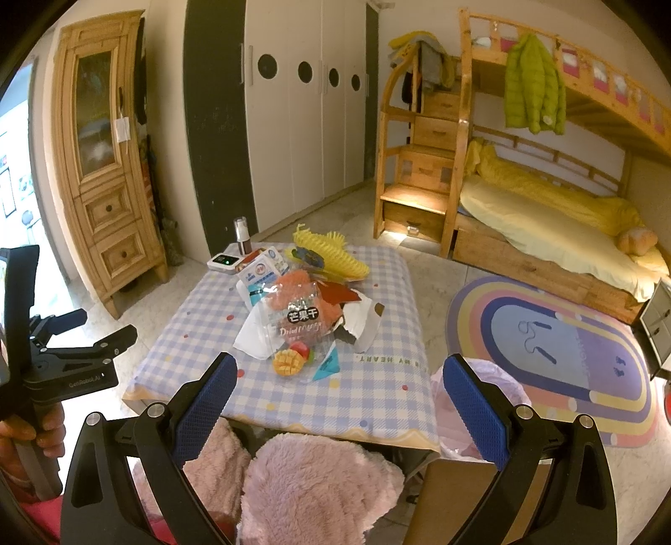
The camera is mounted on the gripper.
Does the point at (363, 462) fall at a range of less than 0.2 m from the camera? no
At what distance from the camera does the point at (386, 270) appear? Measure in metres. approximately 0.56 m
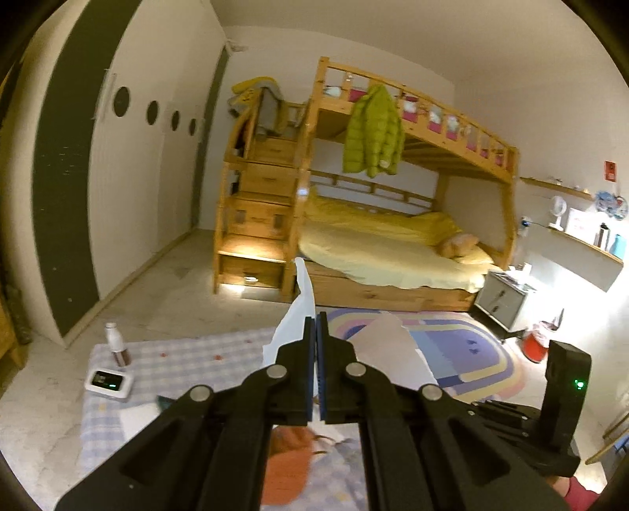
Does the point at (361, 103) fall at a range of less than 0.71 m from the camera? no
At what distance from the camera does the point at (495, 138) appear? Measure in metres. approximately 1.42 m
